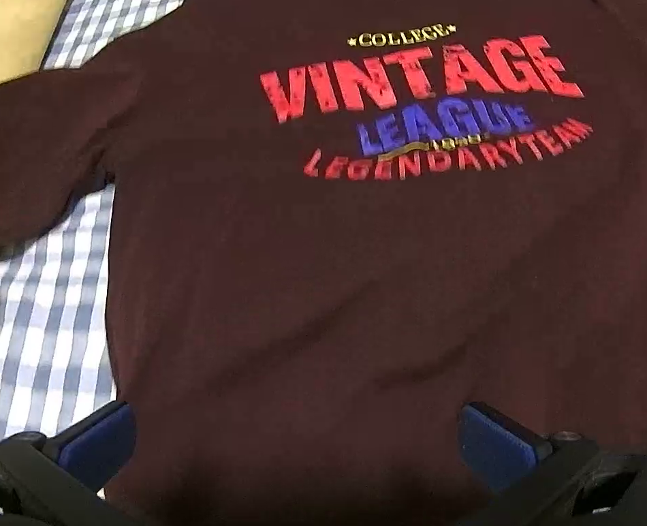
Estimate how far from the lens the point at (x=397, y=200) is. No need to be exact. 34 cm
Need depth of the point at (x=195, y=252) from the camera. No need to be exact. 34 cm
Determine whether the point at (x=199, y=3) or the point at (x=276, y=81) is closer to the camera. The point at (x=276, y=81)
